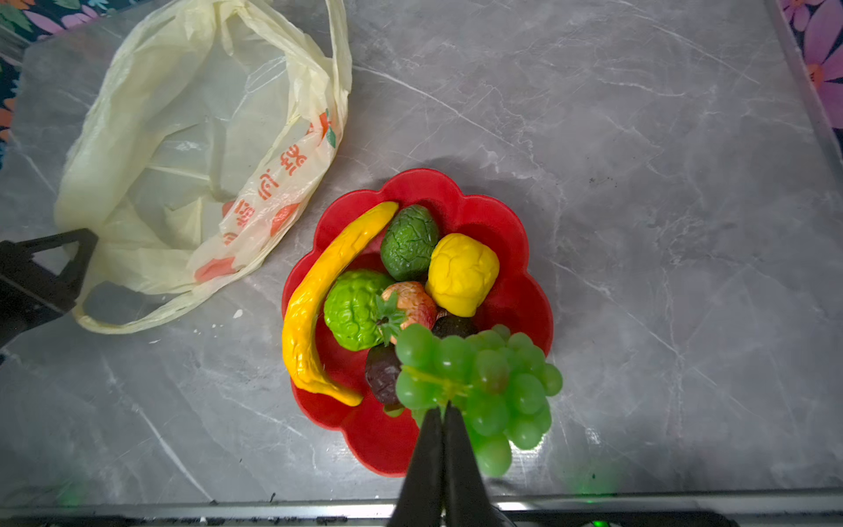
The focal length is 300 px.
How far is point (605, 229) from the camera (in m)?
0.294
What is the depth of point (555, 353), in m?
0.283
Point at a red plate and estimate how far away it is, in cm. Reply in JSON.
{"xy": [379, 436], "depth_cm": 26.9}
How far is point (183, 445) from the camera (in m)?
0.346
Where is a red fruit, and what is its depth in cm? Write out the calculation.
Pixel: (414, 310)
Endpoints: (380, 319), (431, 298)
Size in pixels = √((431 - 380)² + (319 - 298)²) = 55 px
True size ≈ 4.7 cm
Distance from the camera = focal length · true size / size in pixels = 300 · 4.7 / 55 = 25.6 cm
